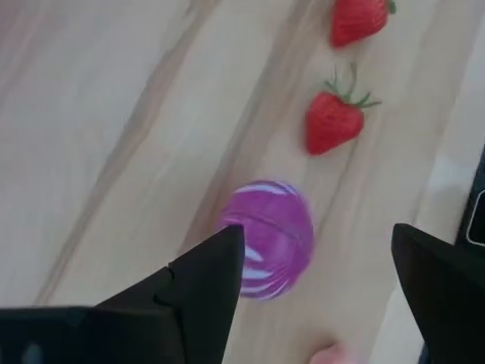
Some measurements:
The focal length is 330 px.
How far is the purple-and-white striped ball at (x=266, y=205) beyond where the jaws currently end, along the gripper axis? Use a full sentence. Counting only the direction the gripper points, the purple-and-white striped ball is ahead of the jaw tips by 0.038 m.
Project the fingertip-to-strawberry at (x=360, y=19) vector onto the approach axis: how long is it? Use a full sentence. Moving straight along its axis, the tool tip reaches the level of the strawberry at (x=360, y=19) after 0.108 m.
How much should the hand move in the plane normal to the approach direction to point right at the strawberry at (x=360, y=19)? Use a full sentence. Aiming the tool tip at the strawberry at (x=360, y=19) without moving forward requires 0.028 m right and 0.079 m up.
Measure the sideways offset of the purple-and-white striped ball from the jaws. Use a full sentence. Seen from the wrist camera, the purple-and-white striped ball is offset from the fingertips by 0.021 m left.
